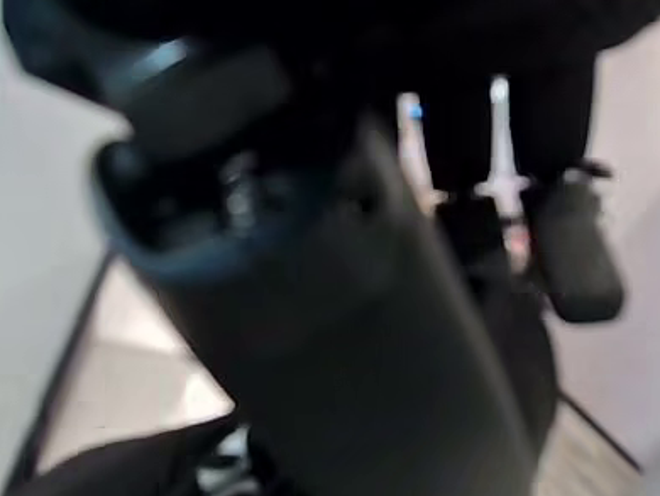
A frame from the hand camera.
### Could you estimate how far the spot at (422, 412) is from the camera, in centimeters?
Around 8.8 centimeters.

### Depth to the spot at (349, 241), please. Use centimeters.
About 7.1 centimeters from the camera.

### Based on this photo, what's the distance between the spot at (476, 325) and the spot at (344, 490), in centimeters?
Roughly 3.6 centimeters in a straight line.

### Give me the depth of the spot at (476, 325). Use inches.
Its depth is about 3.7 inches.

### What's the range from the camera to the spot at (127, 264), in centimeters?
Somewhere near 6.6 centimeters.

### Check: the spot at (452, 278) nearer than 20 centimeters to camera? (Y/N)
Y

